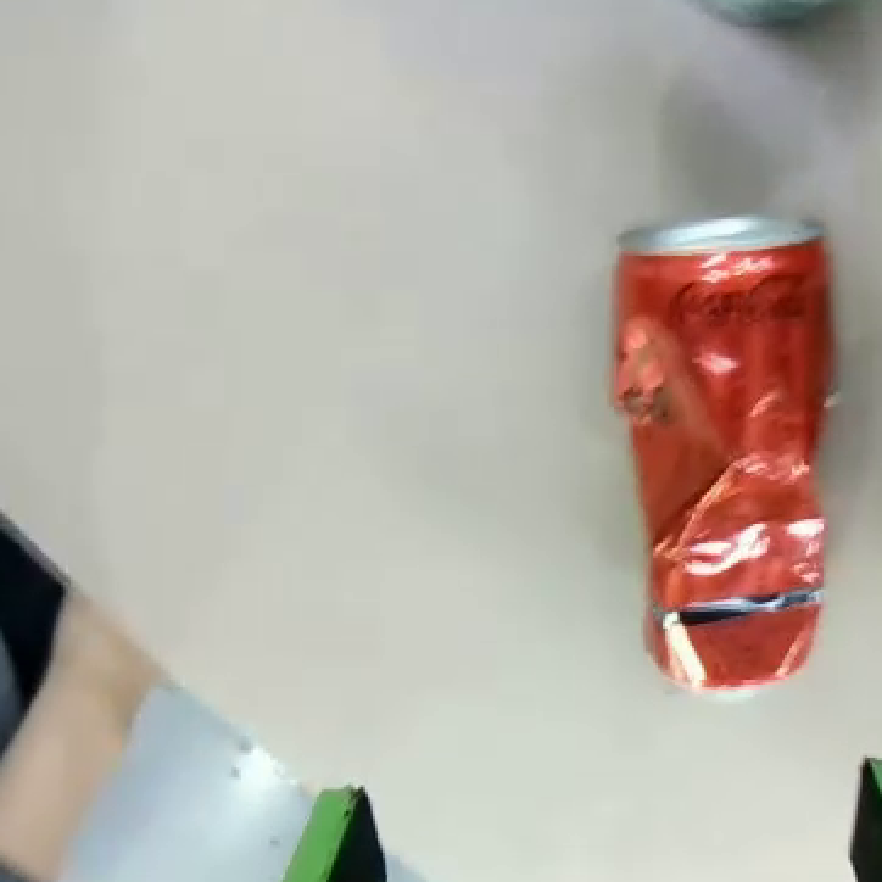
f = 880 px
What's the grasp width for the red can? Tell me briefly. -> About 46 millimetres across.
